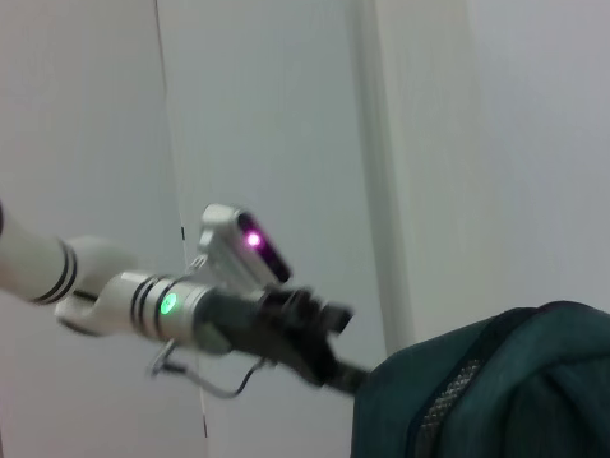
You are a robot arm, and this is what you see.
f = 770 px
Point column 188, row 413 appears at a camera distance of 4.8 feet.
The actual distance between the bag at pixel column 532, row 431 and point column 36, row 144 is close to 4.2 feet.
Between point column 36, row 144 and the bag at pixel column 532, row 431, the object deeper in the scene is point column 36, row 144.
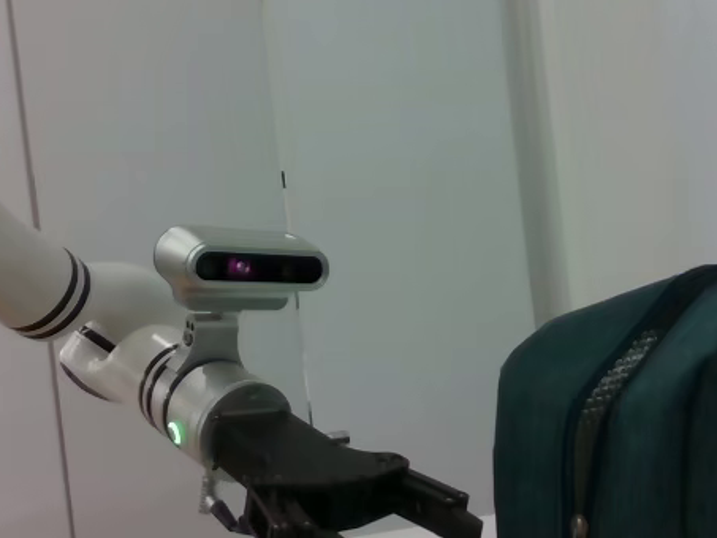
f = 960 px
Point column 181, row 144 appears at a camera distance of 4.9 feet.
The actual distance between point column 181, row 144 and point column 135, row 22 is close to 0.6 feet.
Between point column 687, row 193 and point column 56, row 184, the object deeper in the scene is point column 56, row 184.
